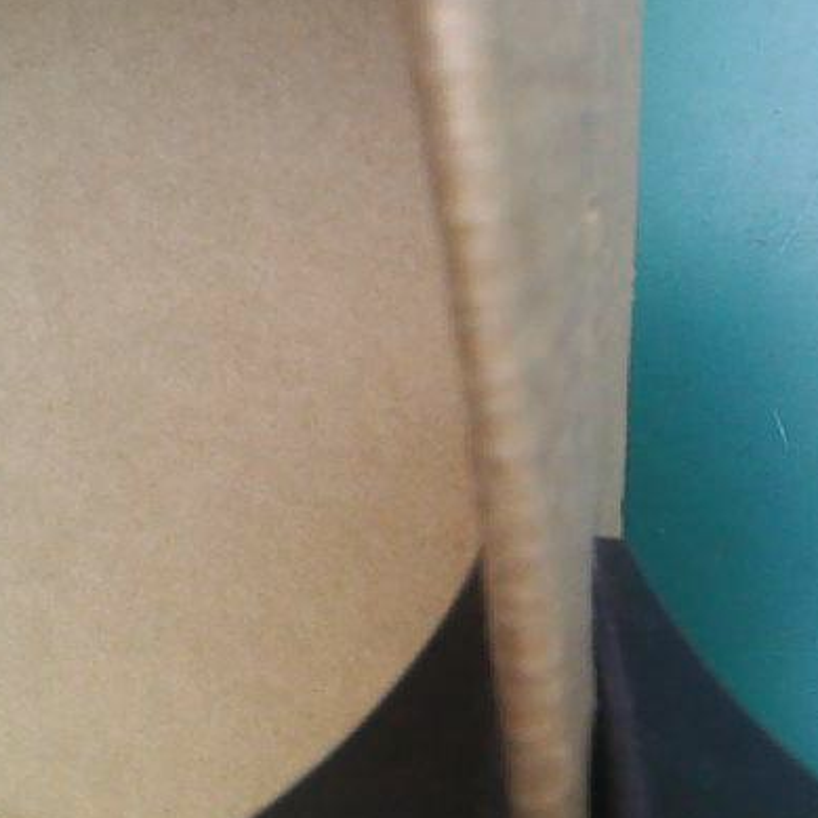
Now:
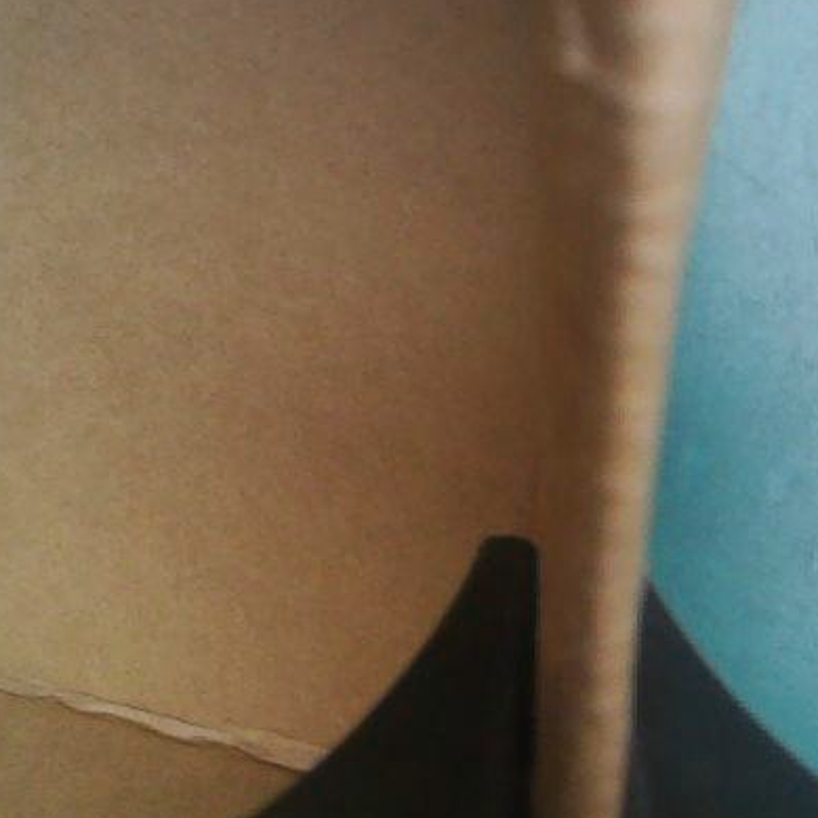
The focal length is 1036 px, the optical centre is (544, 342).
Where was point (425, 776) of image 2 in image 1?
on the gripper
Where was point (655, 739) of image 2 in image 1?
on the gripper
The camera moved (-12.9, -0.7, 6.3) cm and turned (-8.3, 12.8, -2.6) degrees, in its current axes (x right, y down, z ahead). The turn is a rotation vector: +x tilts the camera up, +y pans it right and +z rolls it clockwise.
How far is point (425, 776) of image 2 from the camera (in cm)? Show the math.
Match in image 1: it moves with the camera, so can't triangulate
Depth ≈ 7.2 cm
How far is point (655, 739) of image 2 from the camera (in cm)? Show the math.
Match in image 1: it moves with the camera, so can't triangulate
Depth ≈ 7.9 cm
